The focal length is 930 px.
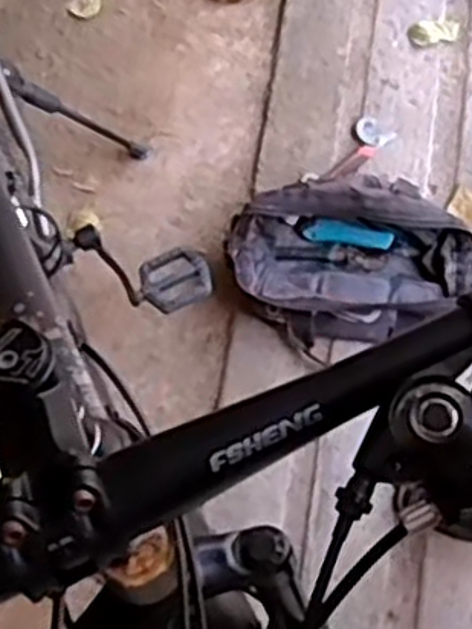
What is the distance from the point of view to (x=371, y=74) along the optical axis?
140.3 cm

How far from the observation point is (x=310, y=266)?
4.288ft

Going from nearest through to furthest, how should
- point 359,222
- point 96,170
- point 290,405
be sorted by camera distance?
point 290,405 → point 359,222 → point 96,170

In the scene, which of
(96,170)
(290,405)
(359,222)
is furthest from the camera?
(96,170)

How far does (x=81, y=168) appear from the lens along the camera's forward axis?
1.457 metres

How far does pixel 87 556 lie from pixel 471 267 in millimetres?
988

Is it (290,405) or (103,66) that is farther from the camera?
(103,66)

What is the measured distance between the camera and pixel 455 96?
4.396 feet

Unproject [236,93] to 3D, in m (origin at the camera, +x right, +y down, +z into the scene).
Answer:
(0.000, -0.347, 1.448)

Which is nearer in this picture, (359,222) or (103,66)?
(359,222)

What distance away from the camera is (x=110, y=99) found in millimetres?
1479

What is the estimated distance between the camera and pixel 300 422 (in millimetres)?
346

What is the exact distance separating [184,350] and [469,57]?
1.979 feet

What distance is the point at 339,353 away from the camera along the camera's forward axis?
1310mm

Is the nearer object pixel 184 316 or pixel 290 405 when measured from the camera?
pixel 290 405

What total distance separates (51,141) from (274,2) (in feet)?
1.382

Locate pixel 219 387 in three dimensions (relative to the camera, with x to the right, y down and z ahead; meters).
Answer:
(-0.022, 0.101, 1.326)

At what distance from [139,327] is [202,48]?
47.1 centimetres

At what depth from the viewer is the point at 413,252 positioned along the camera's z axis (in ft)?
4.280

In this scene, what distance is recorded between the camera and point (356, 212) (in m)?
1.252

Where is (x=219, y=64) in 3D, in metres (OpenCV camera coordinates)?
(-0.027, -0.399, 1.471)

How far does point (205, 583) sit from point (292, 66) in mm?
1051

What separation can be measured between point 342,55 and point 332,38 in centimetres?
3.6
